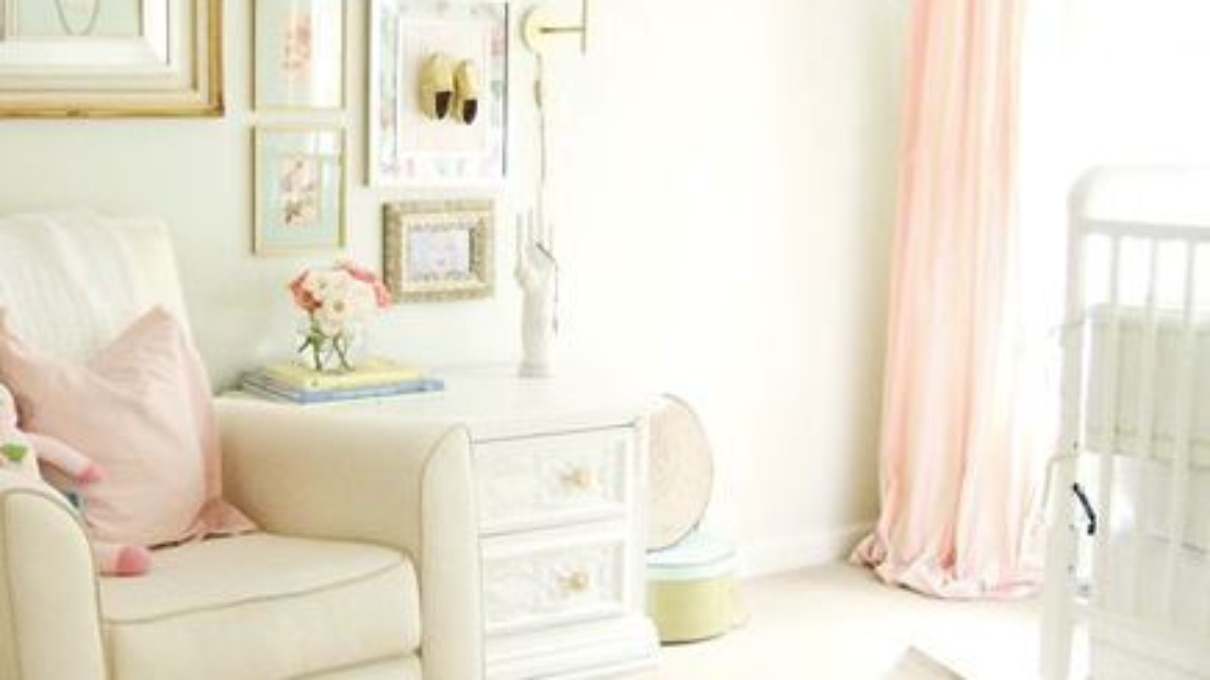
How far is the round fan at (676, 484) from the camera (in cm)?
400.0
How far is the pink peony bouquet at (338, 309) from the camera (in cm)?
358.2
